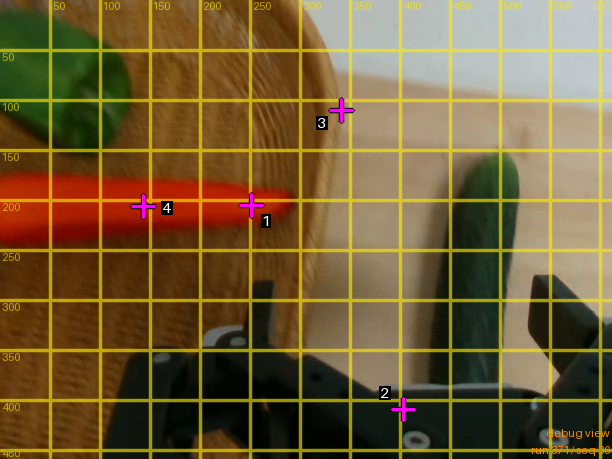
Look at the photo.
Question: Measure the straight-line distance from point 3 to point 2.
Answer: about 0.298 meters

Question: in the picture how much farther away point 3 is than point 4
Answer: about 0.053 meters

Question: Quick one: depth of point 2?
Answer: about 0.102 meters

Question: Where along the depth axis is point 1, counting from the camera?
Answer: about 0.333 meters

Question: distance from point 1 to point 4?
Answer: about 0.060 meters

